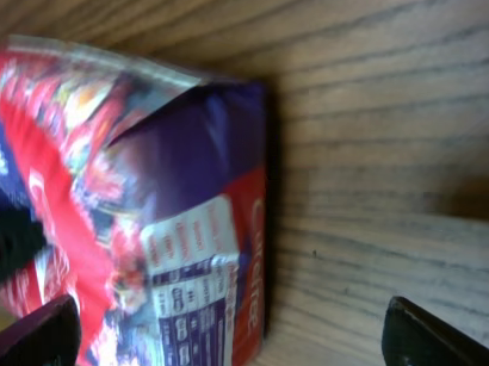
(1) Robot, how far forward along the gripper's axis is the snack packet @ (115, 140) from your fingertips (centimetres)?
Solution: 2.3
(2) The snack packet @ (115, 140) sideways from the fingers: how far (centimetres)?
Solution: 3.0 to the left
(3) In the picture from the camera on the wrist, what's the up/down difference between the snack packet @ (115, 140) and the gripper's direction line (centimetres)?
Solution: 3.8 up
